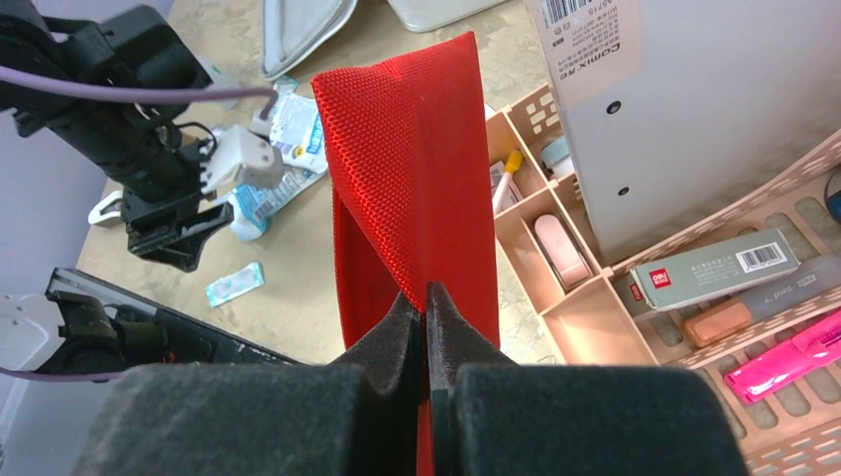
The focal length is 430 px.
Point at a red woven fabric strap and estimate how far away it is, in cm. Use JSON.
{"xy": [401, 108], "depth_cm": 11.0}
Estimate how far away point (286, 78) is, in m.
0.59
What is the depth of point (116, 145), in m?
0.34
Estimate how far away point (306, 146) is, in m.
0.53
